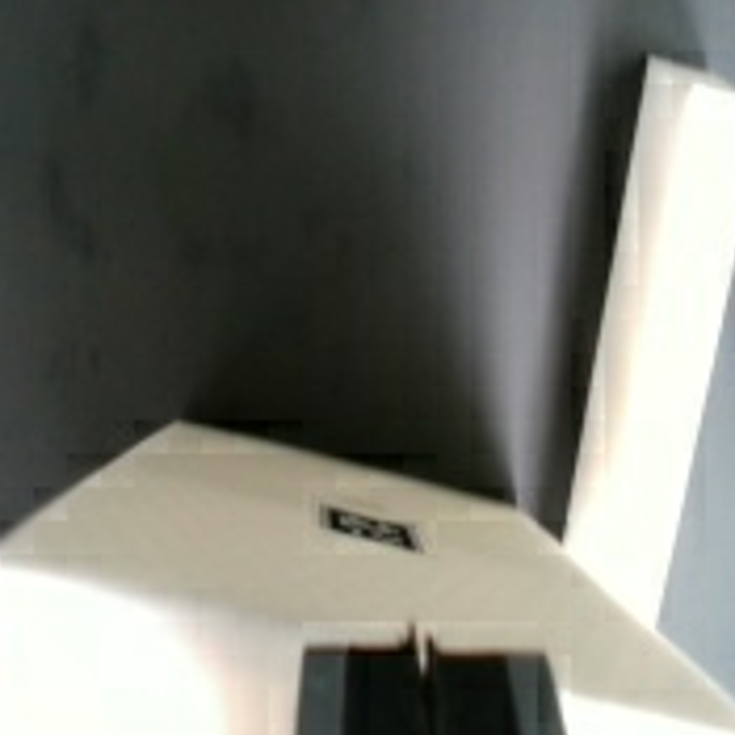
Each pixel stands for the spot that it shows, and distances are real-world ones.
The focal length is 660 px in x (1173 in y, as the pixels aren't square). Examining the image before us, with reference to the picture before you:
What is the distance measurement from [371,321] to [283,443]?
0.039m

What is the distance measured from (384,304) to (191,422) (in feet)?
0.228

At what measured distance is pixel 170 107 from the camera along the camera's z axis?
203 millimetres

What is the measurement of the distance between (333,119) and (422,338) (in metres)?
0.050

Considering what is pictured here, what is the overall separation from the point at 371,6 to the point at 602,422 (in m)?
0.104

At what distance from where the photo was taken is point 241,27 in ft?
0.649

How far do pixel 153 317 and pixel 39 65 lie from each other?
0.175 ft

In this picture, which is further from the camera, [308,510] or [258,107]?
[258,107]

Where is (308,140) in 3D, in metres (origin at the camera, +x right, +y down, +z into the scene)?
(-0.018, -0.040, 0.205)

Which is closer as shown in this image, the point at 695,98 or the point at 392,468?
the point at 695,98

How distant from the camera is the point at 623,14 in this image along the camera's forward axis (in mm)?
198

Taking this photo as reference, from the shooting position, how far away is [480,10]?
0.197 metres

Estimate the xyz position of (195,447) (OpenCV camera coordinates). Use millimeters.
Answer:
(-40, 10, 154)

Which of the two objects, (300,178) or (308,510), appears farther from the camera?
(300,178)

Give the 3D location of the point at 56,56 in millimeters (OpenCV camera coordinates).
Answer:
(-93, -52, 199)

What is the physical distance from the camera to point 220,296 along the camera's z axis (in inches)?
8.50

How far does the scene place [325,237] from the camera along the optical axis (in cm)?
21.2

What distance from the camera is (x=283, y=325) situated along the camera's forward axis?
21.8cm

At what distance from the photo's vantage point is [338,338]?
220 millimetres

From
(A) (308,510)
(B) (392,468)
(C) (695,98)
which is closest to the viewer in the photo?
(A) (308,510)

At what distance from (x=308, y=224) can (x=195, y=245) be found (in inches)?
1.43

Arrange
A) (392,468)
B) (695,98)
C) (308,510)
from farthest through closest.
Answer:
(392,468), (695,98), (308,510)

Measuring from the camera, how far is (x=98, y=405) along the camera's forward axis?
0.734 ft
